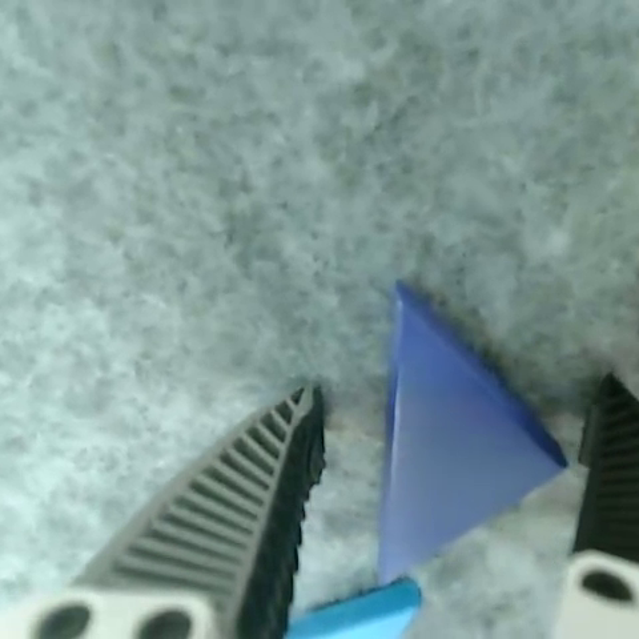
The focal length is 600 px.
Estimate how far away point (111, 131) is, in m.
0.09
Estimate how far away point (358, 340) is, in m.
0.11
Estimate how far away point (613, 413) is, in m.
0.10
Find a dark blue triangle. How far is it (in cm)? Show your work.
Position in the image: (470, 449)
Opposite edges: (386, 432), (557, 444)
Span in pixels = sqrt((557 - 386)**2 + (444 - 432)**2) = 171 px
Physical span ~ 3.2 cm
Depth = focal length * physical span / span in pixels = 600 * 3.2 / 171 = 11.2 cm
